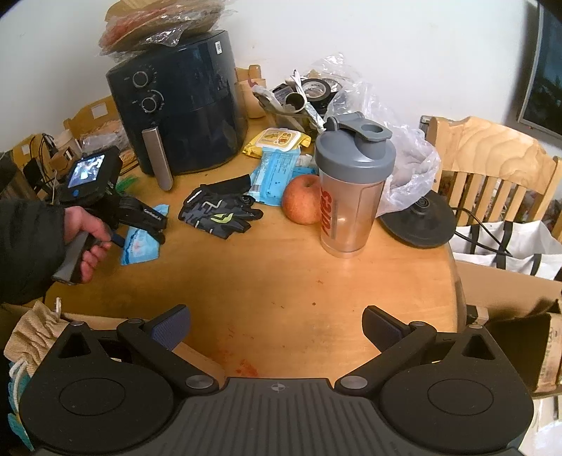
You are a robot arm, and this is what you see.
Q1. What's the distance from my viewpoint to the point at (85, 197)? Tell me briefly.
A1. Maybe 24.8 cm.

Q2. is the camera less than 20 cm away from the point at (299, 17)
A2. No

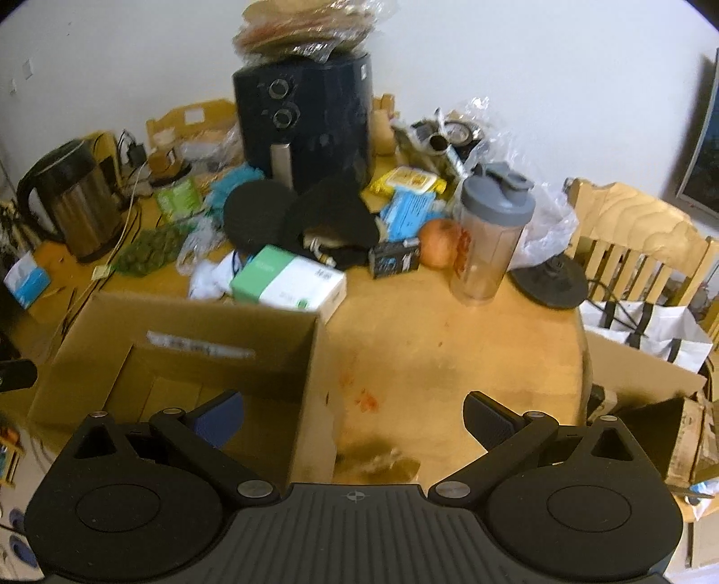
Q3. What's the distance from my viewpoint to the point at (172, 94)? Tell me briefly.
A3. Maybe 77.2 cm.

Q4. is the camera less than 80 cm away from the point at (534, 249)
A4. Yes

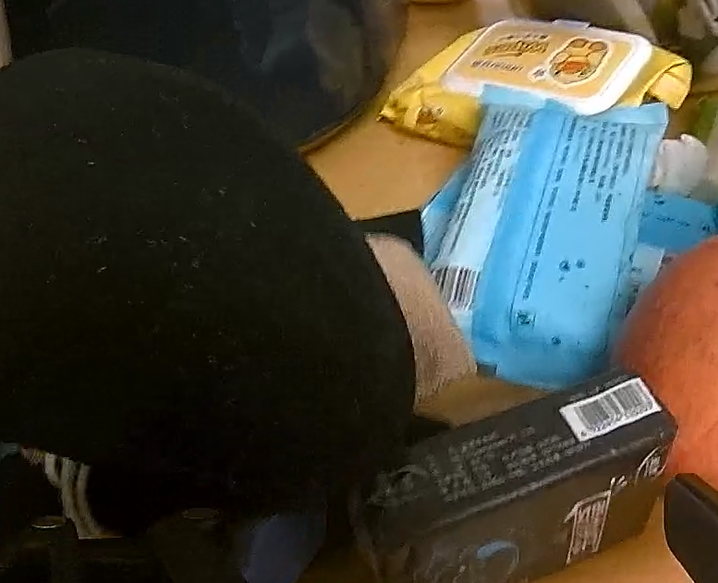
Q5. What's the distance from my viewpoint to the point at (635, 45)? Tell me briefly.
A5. Maybe 27.7 cm.

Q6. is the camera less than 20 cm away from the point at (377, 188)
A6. No

